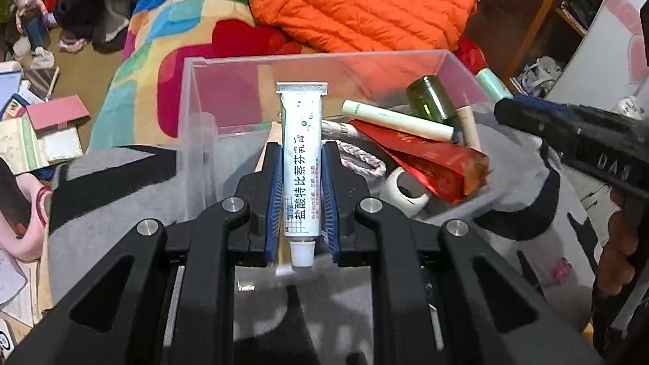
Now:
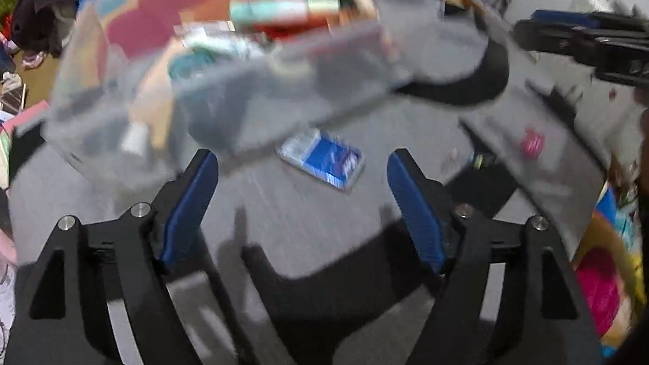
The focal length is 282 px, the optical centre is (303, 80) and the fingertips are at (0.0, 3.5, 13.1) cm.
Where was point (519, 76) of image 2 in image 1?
[564, 207]
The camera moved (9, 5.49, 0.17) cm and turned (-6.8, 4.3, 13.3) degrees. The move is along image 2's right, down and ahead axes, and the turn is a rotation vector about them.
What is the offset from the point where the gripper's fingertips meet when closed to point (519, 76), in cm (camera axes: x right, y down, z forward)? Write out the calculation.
Match in image 1: (564, 207)
Lens distortion: too large to triangulate
Depth ~ 22.6 cm
Right of the camera ~ 22.1 cm
Down from the camera ~ -0.4 cm
From the fingertips = (right, down, depth) - fingertips = (22.1, -0.4, 22.6) - (0.0, 3.5, 13.1) = (22.1, -3.9, 9.5) cm
Is that point where the fingertips would close? no
